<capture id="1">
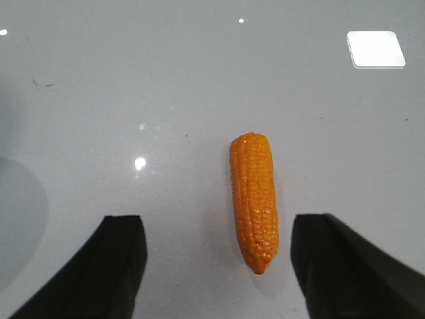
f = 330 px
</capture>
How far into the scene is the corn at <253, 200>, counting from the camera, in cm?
roughly 29.6 cm
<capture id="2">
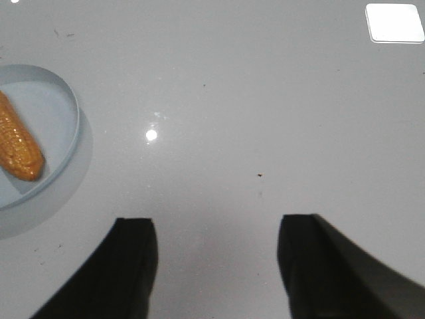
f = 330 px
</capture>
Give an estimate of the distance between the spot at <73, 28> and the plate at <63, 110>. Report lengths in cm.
roughly 13.6 cm
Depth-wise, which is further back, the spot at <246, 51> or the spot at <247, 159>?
the spot at <246, 51>
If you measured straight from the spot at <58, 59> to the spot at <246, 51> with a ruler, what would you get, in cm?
roughly 24.3 cm
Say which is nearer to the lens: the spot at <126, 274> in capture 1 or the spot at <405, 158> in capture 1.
the spot at <126, 274> in capture 1
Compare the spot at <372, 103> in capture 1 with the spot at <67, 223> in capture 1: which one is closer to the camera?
the spot at <67, 223> in capture 1
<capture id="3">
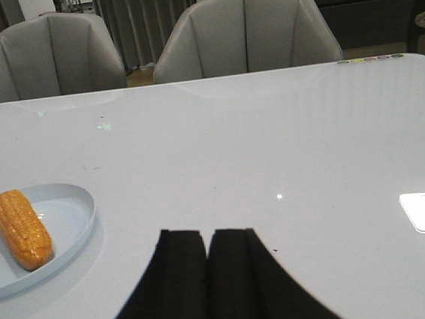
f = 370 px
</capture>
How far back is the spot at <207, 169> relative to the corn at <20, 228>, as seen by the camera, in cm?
roughly 12.6 cm
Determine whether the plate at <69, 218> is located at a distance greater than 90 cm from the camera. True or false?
false
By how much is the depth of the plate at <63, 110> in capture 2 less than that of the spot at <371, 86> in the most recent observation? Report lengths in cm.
29.4 cm
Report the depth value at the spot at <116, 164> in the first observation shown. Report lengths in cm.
roughly 36.8 cm
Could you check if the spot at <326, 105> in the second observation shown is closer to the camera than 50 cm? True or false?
true
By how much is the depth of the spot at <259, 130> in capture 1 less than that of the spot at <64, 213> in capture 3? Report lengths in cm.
7.3 cm
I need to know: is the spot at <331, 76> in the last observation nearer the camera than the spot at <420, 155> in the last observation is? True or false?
false
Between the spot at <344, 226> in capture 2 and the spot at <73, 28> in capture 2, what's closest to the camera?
the spot at <344, 226> in capture 2
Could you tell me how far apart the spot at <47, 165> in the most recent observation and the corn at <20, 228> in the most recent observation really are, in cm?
roughly 22.5 cm
